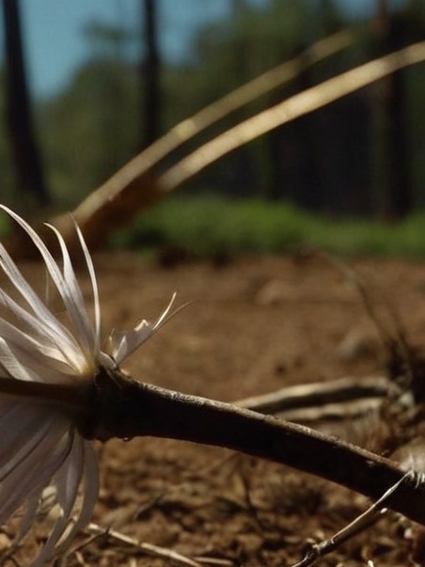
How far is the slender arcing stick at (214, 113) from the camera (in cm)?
106.3
